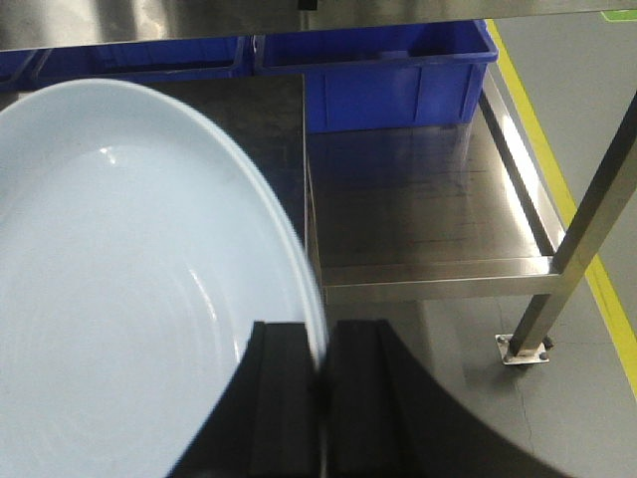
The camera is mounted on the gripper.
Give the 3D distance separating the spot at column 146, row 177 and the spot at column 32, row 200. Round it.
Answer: Around 2 inches.
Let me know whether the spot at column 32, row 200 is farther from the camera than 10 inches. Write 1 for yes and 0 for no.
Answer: 0
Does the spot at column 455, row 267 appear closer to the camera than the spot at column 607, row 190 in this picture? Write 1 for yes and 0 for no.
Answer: 0
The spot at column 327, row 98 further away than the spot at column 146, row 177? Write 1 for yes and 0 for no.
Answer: 1
